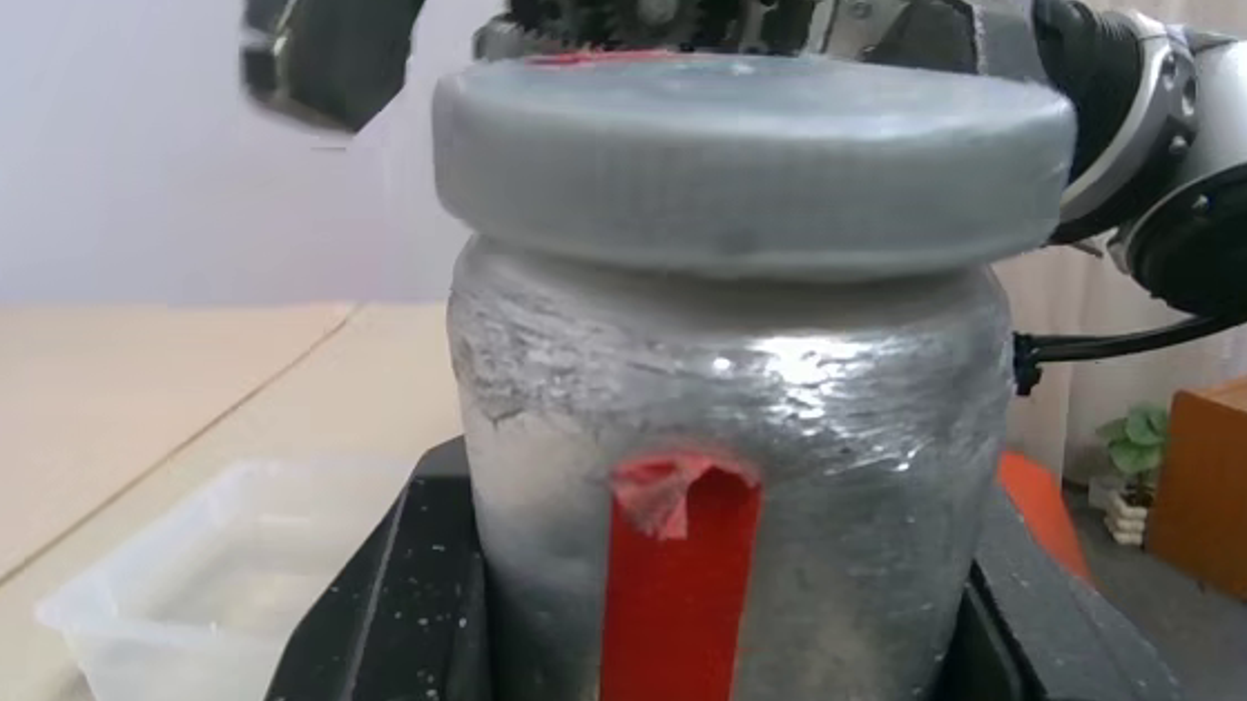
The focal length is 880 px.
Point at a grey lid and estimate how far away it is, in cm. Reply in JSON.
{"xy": [969, 195], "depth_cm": 5.5}
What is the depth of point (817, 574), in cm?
6.0
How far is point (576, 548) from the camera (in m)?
0.06
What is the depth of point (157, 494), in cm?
36.8
